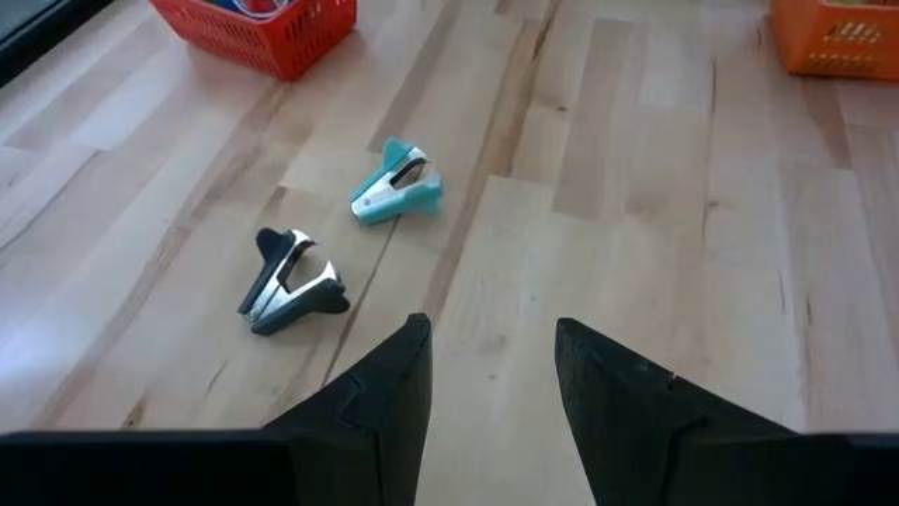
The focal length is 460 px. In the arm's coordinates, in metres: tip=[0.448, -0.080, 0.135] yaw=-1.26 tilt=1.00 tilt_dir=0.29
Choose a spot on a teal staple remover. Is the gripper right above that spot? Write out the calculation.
Teal staple remover: pixel (388, 197)
Spot straight below the gripper: (471, 458)
Gap right in the image ~ -0.047 m
Gap up in the image ~ 0.137 m
Image right, in the arm's axes = (cos(yaw), sin(yaw)) = (cos(-1.26), sin(-1.26)) = (0.306, -0.952)
Image up, in the arm's axes = (-sin(yaw), cos(yaw)) = (0.952, 0.306)
Move = gap right * image right + gap up * image up = -0.047 * (0.306, -0.952) + 0.137 * (0.952, 0.306) = (0.116, 0.087) m
Target = tip + move = (0.448, -0.080) + (0.116, 0.087) = (0.564, 0.007) m
Distance to move = sqrt(0.116**2 + 0.087**2) = 0.145 m
Lined up (within 0.02 m)? 0.145 >= 0.02, so no
